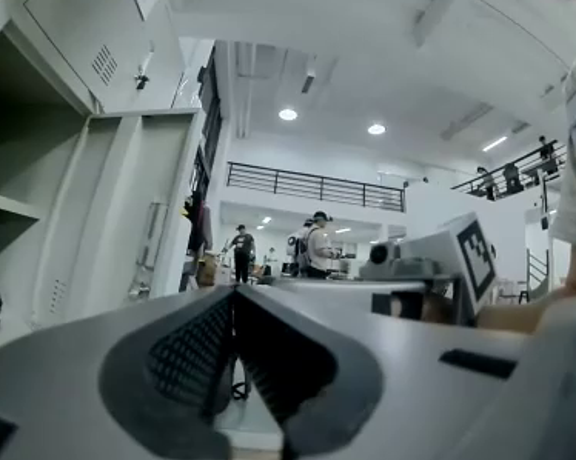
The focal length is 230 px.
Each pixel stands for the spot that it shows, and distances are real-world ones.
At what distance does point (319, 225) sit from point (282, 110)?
357.8 centimetres

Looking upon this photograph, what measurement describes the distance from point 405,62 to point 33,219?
227.4cm

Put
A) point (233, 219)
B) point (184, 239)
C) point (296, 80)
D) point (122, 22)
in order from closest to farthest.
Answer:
point (122, 22)
point (184, 239)
point (296, 80)
point (233, 219)

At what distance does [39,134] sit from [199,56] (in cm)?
245.7

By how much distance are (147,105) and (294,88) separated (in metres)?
5.18

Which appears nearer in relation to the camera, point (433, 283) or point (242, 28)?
point (433, 283)

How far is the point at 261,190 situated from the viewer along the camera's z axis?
6.42m

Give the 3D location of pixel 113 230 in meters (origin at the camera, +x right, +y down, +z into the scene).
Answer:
(-0.246, 0.011, 0.276)

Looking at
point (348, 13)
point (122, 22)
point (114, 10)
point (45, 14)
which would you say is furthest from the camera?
point (348, 13)

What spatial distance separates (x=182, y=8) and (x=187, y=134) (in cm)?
167.8

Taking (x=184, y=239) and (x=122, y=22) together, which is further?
(x=184, y=239)

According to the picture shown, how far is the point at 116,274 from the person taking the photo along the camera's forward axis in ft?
0.87

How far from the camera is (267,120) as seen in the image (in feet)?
19.51

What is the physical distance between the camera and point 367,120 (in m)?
5.51

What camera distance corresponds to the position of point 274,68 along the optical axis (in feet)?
13.79

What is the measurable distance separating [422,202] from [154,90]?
743.2 centimetres

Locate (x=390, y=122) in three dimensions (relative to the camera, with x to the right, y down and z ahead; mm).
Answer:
(2699, -2571, 5460)

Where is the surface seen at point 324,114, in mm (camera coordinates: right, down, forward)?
(1023, -2863, 5509)

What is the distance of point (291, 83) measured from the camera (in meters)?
4.63

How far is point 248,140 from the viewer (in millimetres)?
6386

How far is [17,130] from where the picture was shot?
0.890ft

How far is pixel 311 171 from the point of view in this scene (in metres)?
6.66

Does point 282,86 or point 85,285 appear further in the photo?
point 282,86
